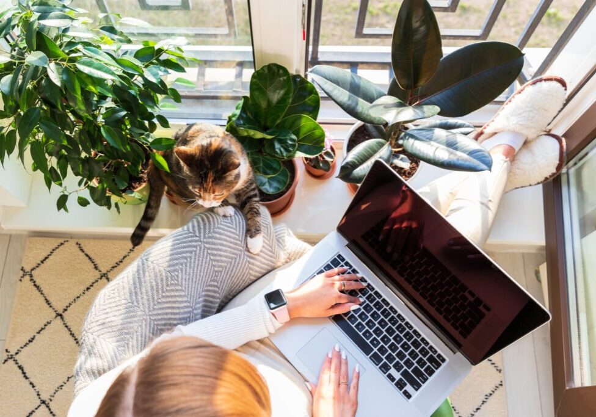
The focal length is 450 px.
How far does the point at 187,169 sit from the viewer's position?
3.72 ft

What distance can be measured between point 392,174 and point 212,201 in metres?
0.49

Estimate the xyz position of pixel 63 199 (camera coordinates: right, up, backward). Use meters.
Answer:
(-0.63, 0.02, -1.20)

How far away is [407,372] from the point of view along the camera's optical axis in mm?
1031

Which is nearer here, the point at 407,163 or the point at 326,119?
the point at 407,163

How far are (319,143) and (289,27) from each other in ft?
1.02

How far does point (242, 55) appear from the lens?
1.46 meters

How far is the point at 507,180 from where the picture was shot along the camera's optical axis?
1414mm

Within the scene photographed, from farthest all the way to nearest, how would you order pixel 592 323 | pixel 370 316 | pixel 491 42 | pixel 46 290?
1. pixel 46 290
2. pixel 592 323
3. pixel 370 316
4. pixel 491 42

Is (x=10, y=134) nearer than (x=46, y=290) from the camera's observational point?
Yes

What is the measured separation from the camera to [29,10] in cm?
84

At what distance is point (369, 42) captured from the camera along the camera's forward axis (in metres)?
1.59

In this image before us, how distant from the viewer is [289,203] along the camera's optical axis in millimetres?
1493

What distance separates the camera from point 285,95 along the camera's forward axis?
116 cm

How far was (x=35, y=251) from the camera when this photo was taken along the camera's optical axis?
65.8 inches

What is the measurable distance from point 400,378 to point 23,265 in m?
1.42

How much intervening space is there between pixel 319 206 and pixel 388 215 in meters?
0.56

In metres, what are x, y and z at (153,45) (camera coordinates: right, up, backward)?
(-0.33, 0.38, -1.03)

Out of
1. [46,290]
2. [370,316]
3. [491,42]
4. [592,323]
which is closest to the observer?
[491,42]

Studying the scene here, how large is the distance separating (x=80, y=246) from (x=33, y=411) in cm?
58

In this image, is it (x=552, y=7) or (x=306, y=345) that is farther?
(x=552, y=7)

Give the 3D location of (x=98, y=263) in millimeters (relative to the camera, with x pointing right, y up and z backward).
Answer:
(-748, -206, -1667)

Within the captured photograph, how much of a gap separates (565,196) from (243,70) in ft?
3.81
